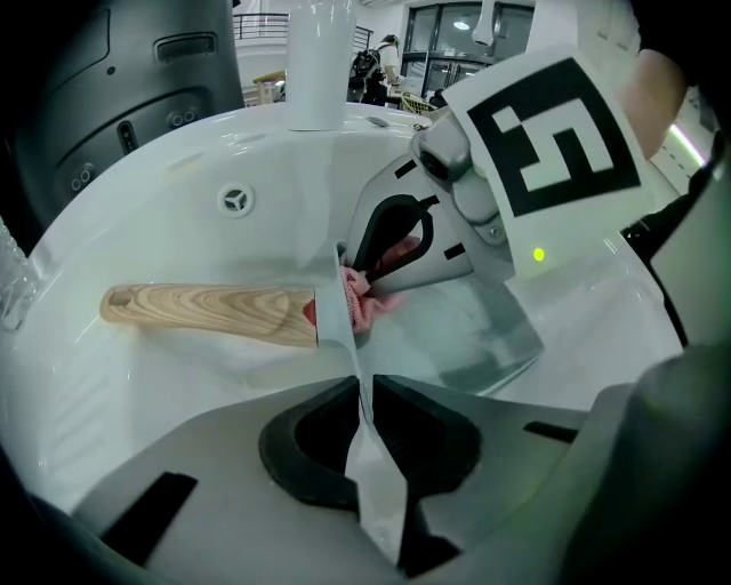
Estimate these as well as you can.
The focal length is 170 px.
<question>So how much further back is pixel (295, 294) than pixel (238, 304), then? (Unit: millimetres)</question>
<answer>23 mm</answer>
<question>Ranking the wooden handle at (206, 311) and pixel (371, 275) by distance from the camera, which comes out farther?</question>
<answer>Pixel (371, 275)</answer>
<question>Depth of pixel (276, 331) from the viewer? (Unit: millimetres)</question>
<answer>91 mm</answer>
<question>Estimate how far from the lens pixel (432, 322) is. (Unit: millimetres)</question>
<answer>169 mm</answer>
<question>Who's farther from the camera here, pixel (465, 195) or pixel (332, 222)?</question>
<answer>Pixel (332, 222)</answer>
